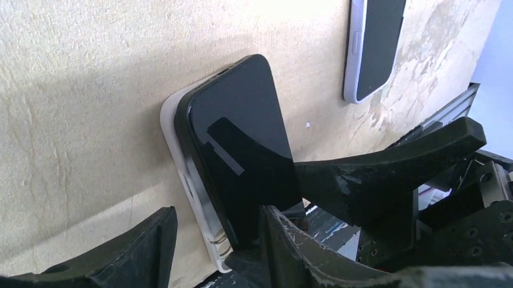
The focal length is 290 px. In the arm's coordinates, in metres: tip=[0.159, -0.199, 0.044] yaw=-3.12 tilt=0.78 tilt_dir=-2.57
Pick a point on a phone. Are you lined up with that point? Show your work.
Phone: pixel (378, 15)
Spot straight below the gripper: (191, 191)
Offset right in the image ≈ 0.179 m
Offset up in the image ≈ 0.094 m
Image right, in the arm's axes = (cos(yaw), sin(yaw)) = (cos(-3.12), sin(-3.12)) = (-1.000, -0.022)
Image up, in the arm's axes = (-sin(yaw), cos(yaw)) = (0.022, -1.000)
Move = offset right × image right + offset up × image up = 0.179 × (-1.000, -0.022) + 0.094 × (0.022, -1.000) = (-0.177, -0.098) m
Target = tip + move = (0.159, -0.199) + (-0.177, -0.098) = (-0.018, -0.297) m
Length of the move = √((-0.177)² + (-0.098)²) = 0.202 m
Lined up (within 0.02 m)? 0.202 ≥ 0.02, so no
